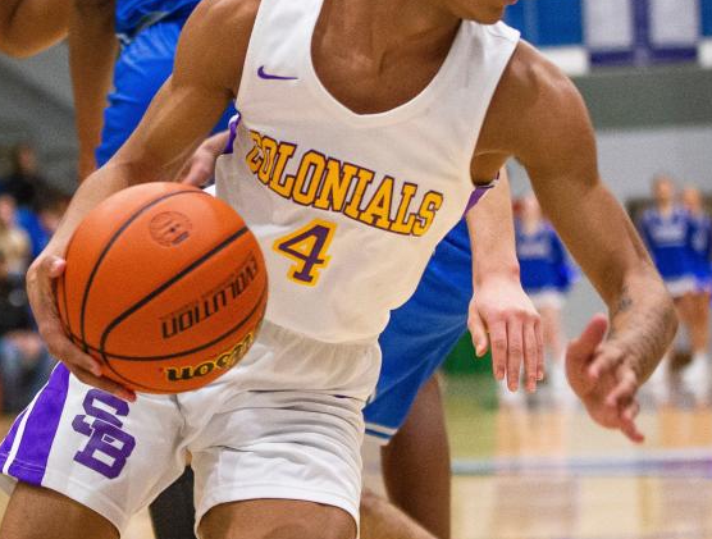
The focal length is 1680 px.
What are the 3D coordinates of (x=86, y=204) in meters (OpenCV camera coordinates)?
(-0.45, -0.11, 2.77)

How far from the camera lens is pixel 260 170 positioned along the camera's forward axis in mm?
2833

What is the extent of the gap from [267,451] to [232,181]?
503 millimetres

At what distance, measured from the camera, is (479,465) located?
28.6 feet

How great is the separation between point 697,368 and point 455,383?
9.32 ft

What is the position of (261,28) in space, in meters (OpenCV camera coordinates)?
(-0.16, -0.40, 2.77)

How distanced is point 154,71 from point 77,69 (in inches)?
16.8

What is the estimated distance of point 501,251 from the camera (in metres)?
2.77

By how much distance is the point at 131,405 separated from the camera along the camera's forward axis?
2817 mm

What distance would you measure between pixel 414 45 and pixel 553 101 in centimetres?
25

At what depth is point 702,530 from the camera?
5.99 metres

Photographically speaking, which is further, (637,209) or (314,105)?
(637,209)

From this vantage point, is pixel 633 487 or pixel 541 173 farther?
pixel 633 487

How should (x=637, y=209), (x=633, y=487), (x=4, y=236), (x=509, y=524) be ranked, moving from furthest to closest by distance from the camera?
(x=637, y=209) > (x=4, y=236) > (x=633, y=487) > (x=509, y=524)

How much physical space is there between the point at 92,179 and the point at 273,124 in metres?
0.32

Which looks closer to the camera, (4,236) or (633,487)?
(633,487)

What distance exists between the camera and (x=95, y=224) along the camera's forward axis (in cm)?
255

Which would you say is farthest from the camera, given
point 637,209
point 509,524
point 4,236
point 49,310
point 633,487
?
point 637,209

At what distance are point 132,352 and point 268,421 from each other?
1.12 ft

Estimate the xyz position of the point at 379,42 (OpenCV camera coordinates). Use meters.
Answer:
(0.04, -0.38, 2.77)

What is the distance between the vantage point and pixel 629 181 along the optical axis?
20.3m

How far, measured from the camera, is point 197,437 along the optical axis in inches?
111

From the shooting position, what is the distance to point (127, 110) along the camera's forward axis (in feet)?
11.5
